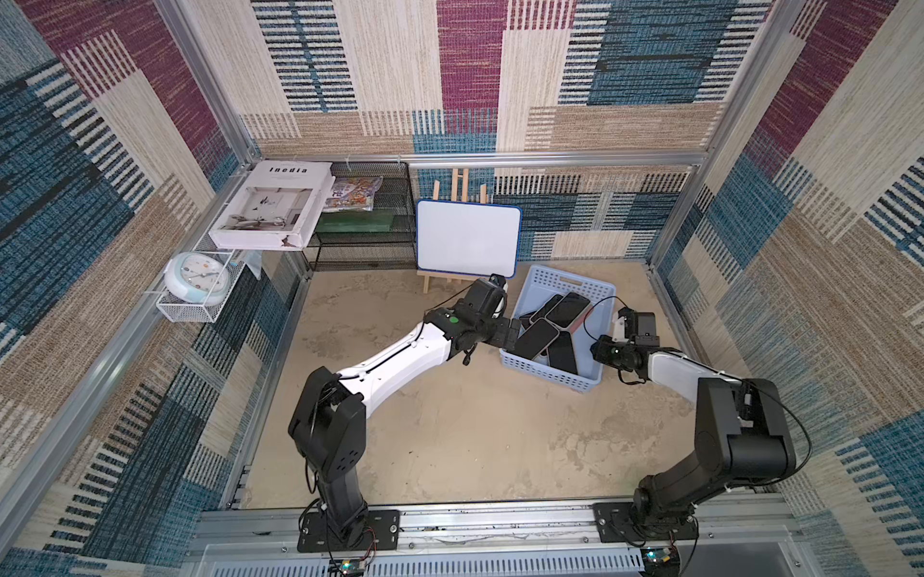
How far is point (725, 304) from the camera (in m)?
0.943
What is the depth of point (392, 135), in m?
0.917
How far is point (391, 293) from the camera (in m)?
1.156
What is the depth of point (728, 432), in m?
0.466
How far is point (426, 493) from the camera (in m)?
0.794
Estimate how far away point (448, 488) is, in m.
0.803
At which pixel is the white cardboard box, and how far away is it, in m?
(279, 204), 0.766 m
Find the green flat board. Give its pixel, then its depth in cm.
(382, 220), 102.9 cm
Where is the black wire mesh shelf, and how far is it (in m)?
(382, 238), 1.170 m
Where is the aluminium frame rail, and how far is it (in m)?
(540, 540), 0.738 m
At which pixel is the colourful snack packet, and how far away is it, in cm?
(356, 194), 85.8 cm
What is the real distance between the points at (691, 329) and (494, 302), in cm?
74.6
